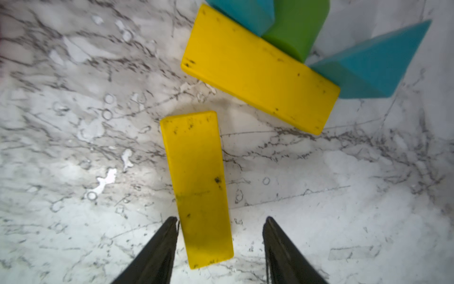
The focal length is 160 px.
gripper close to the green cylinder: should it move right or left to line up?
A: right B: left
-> A
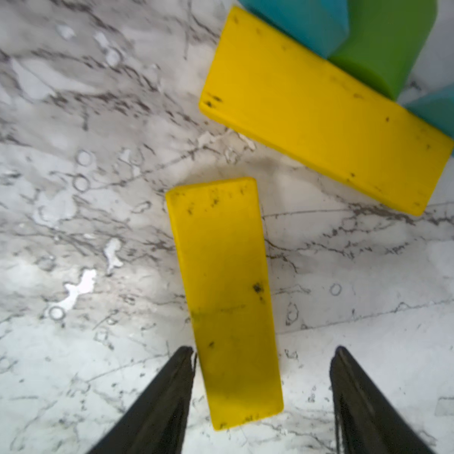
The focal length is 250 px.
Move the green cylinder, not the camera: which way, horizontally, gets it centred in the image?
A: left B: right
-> A
